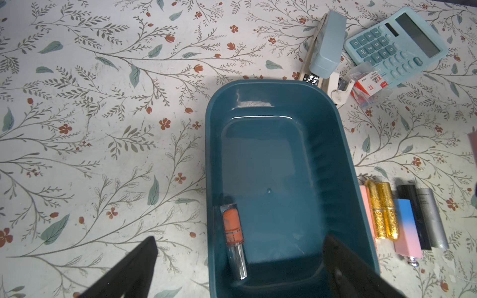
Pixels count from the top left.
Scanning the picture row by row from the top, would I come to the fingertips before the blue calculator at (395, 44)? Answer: No
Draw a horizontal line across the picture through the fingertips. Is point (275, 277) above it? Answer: No
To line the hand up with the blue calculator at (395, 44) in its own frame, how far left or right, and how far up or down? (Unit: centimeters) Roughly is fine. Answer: Right: 30 centimeters; up: 11 centimeters
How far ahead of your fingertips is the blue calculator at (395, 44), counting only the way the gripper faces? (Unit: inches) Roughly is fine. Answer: Roughly 12 inches
